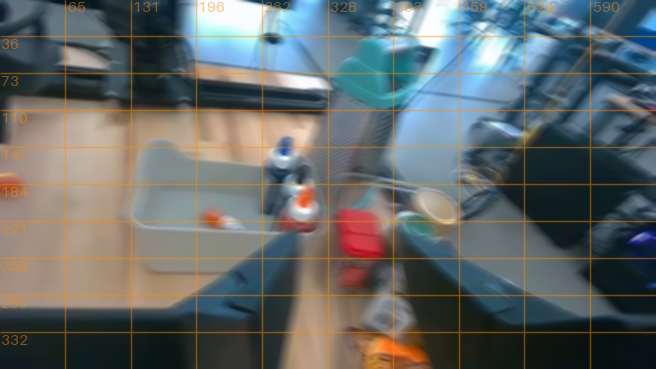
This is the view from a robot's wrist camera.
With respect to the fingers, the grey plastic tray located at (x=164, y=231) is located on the left.
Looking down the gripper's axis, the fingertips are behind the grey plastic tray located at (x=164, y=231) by seventeen centimetres.
